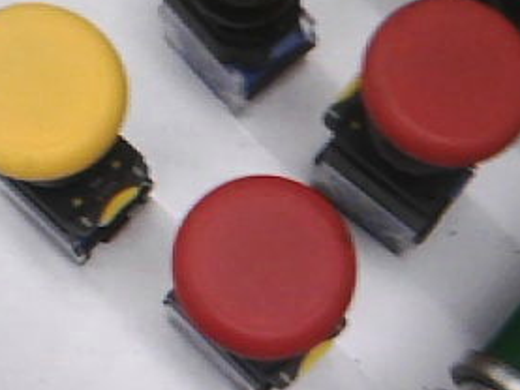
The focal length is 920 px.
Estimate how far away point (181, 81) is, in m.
0.273
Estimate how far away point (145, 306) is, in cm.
25.8
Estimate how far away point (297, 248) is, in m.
0.187
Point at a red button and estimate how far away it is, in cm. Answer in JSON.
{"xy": [263, 248], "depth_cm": 18.6}
